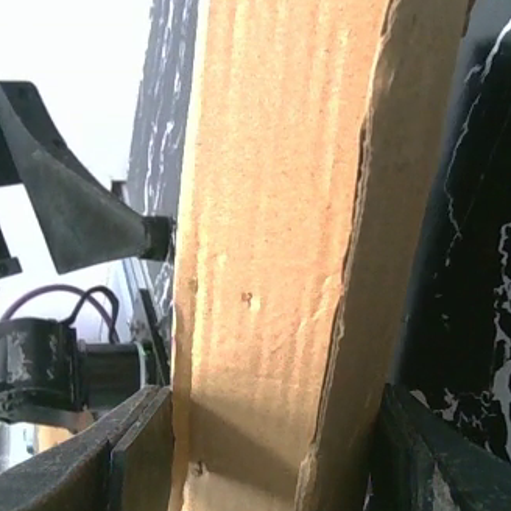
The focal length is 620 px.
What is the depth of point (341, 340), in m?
0.118
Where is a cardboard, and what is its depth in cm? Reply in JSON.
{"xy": [326, 49], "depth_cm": 10.7}
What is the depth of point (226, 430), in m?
0.129
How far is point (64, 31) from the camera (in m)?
0.630
